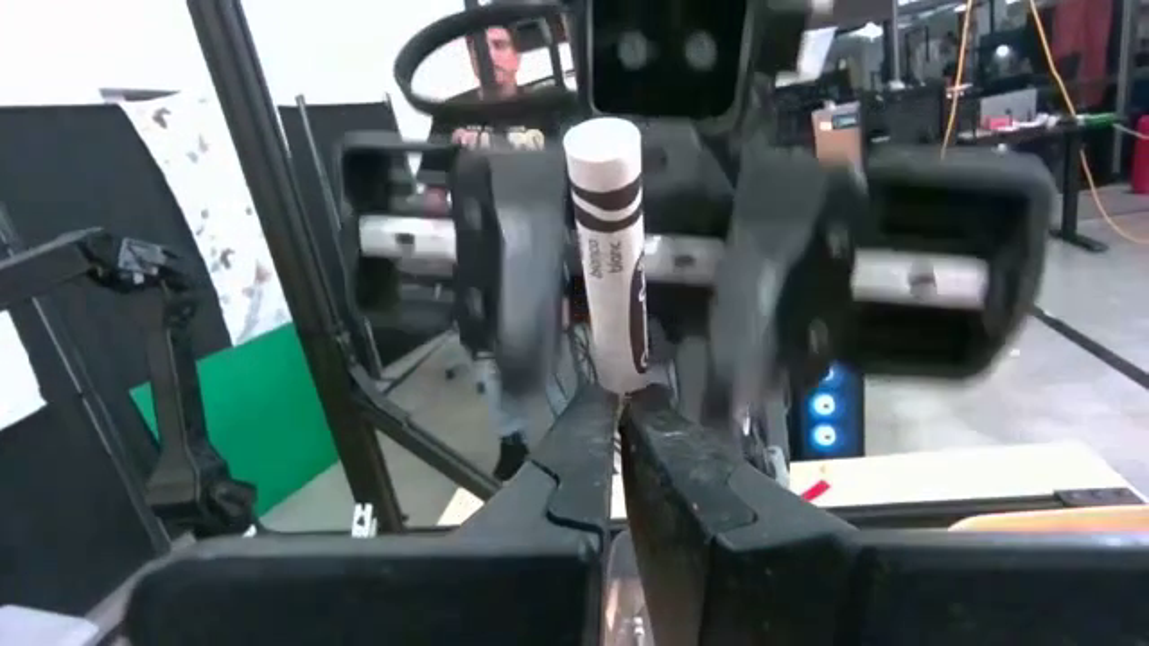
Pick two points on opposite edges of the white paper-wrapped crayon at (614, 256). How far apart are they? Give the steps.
Physical span ≈ 1.0 cm
Edges: (580, 258), (643, 256)
Apparent span = √((643 − 580)² + (258 − 256)²) = 63 px
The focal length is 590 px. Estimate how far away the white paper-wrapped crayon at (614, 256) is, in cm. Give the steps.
Distance from the camera = focal length × physical span ÷ apparent span = 590 × 1.0 ÷ 63 = 9.4 cm
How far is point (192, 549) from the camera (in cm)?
3.4
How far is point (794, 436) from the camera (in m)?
2.002
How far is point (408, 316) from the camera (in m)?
0.181
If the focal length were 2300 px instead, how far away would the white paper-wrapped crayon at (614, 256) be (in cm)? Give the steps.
Distance from the camera = focal length × physical span ÷ apparent span = 2300 × 1.0 ÷ 63 = 36.5 cm
